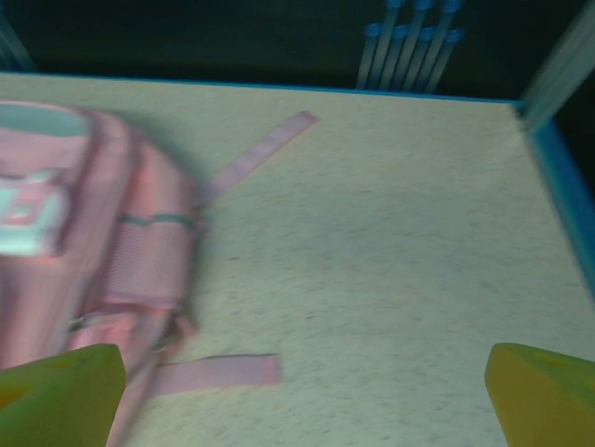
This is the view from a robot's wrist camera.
Question: Relative to the bag at pixel column 102, row 227, is the camera's pointing error a rightward one?
Answer: yes

Question: Stitching this image onto the left end of a panorama, would the bag at pixel column 102, row 227 sit nearer the stitch line than the far edge?
Answer: no

